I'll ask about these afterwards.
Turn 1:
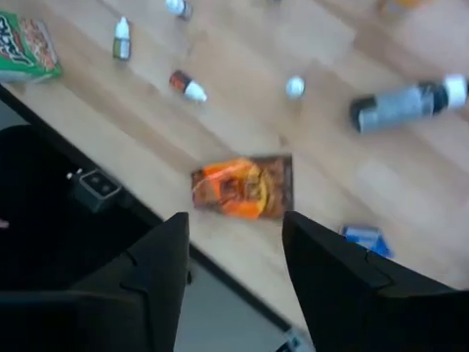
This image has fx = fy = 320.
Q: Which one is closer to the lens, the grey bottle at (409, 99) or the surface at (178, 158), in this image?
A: grey bottle at (409, 99)
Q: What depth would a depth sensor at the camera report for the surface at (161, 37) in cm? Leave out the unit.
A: 37.8
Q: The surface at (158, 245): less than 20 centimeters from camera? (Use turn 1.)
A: yes
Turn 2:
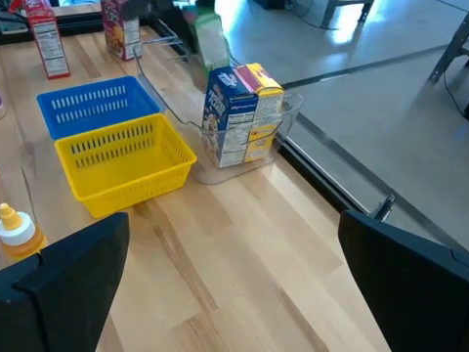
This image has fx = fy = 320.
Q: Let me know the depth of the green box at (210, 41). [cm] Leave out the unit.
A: 45.2
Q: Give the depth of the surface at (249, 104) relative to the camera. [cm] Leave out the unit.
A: 40.1
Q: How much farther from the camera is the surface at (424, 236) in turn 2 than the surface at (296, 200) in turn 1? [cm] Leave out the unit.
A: 118.3
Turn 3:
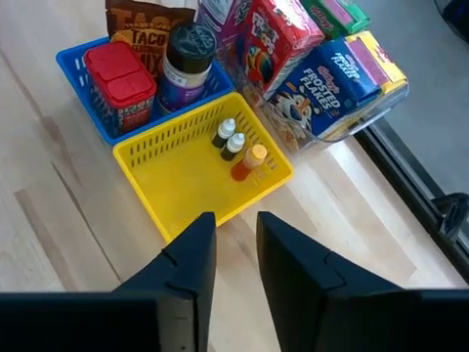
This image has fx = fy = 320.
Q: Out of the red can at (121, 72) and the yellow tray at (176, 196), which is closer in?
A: red can
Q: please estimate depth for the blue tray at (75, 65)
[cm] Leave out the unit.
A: 31.0
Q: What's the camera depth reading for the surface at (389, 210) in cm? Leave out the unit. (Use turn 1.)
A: 36.8
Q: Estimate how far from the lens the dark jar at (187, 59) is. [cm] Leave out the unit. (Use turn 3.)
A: 28.1
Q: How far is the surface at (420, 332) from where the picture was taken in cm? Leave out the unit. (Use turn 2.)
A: 7.6
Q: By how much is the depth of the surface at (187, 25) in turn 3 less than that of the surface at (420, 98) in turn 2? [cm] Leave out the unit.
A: 224.0
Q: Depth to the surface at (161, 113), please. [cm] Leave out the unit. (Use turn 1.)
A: 40.0
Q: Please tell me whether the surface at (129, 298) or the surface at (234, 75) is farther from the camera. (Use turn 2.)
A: surface at (234, 75)
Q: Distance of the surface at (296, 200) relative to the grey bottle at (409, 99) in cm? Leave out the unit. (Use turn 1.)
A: 15.7
